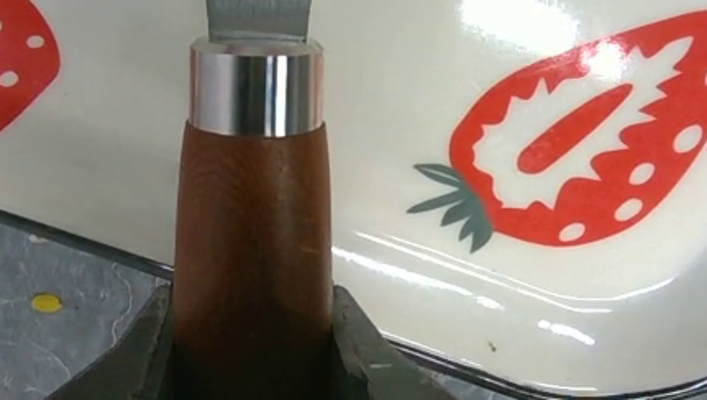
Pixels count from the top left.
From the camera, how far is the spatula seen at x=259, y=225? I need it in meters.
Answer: 0.102 m
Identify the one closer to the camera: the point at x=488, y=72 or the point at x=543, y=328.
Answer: The point at x=488, y=72
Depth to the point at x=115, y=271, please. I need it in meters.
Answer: 0.183 m
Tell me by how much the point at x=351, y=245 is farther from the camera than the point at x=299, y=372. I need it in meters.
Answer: 0.057 m
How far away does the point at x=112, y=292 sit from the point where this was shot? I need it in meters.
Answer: 0.188 m
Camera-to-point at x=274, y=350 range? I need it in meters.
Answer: 0.106 m
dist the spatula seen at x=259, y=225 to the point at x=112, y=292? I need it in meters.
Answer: 0.103 m
